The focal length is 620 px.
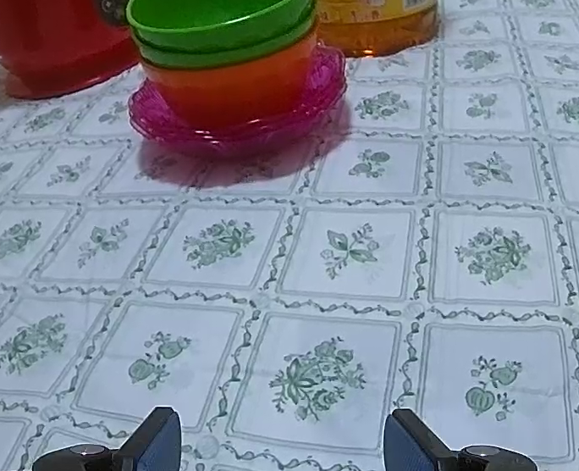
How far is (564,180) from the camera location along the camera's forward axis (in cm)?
41.9

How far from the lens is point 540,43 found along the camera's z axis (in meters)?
0.613

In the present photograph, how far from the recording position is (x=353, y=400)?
295mm

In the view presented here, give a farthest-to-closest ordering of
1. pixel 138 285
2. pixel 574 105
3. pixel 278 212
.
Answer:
pixel 574 105 → pixel 278 212 → pixel 138 285

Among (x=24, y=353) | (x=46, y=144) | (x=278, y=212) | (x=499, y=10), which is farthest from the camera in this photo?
(x=499, y=10)

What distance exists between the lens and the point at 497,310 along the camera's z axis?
1.078 ft

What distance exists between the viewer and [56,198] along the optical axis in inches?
19.47

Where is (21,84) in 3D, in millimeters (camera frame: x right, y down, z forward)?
(-327, -189, 713)

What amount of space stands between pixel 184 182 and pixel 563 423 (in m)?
0.325

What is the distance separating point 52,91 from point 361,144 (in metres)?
0.398

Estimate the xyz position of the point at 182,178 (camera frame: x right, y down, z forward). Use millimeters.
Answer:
(-83, -45, 489)

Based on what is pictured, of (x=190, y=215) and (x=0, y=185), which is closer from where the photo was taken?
(x=190, y=215)

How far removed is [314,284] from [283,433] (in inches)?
4.09

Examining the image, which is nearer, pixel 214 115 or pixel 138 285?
pixel 138 285

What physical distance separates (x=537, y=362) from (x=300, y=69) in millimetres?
278

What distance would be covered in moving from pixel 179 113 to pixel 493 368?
11.92 inches

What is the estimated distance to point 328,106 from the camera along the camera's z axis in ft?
1.555

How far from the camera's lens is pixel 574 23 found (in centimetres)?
65.4

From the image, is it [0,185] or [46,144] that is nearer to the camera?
[0,185]

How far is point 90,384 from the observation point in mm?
322

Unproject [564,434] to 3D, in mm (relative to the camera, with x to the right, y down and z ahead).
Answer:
(125, 89, 258)

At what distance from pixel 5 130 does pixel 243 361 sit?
458mm

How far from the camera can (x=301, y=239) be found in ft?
1.322
